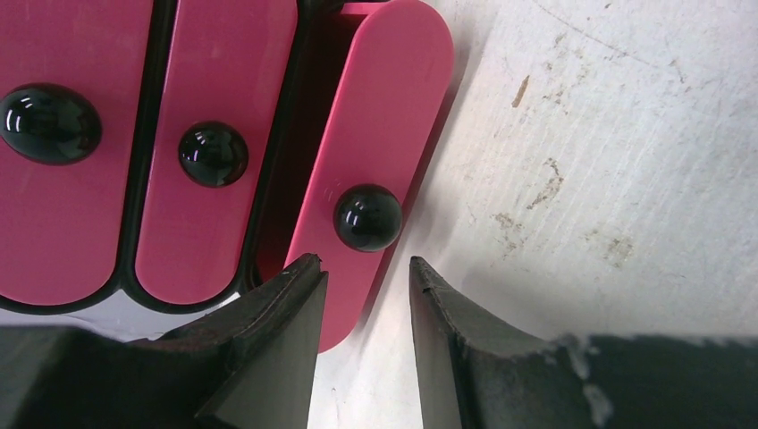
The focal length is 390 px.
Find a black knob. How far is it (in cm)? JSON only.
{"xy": [51, 130], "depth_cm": 14.0}
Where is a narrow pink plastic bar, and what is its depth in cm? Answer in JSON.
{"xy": [399, 66], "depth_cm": 16.0}
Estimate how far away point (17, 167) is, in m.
0.154
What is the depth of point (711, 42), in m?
0.101
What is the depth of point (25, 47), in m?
0.141
